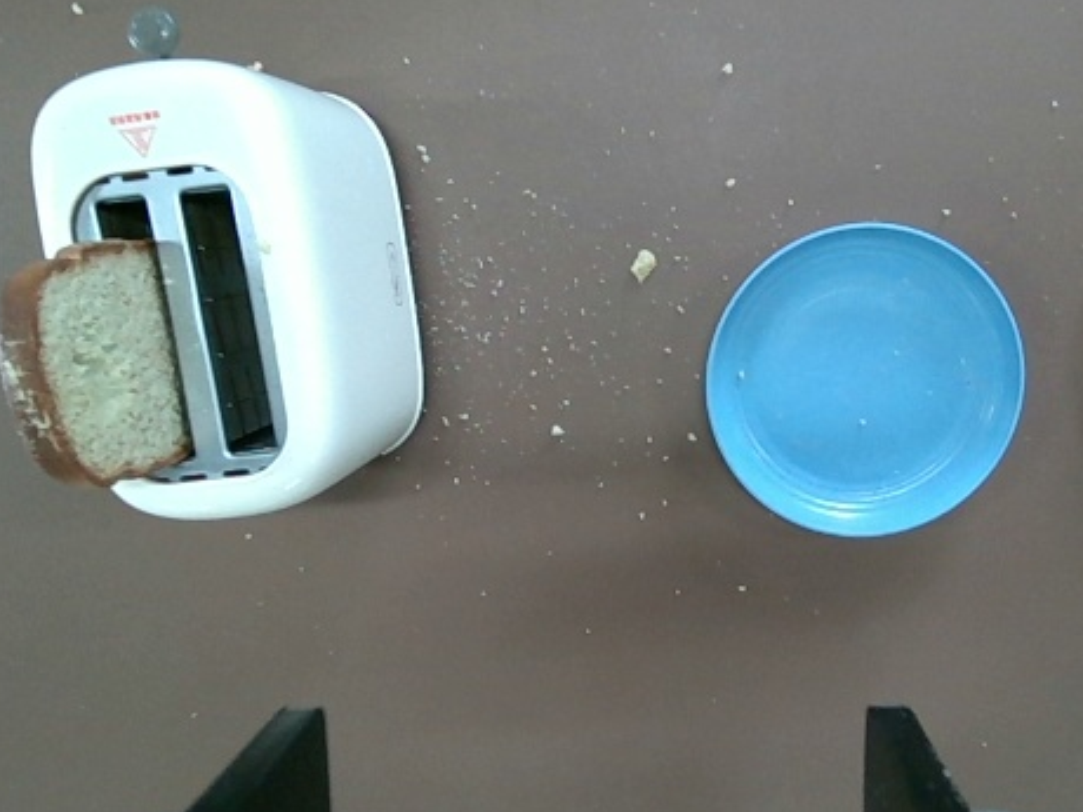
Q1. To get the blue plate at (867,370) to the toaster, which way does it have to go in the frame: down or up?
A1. up

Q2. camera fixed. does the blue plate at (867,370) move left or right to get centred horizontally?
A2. left

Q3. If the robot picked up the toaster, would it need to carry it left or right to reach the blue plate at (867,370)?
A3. right

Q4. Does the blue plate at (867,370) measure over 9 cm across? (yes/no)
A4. Yes.

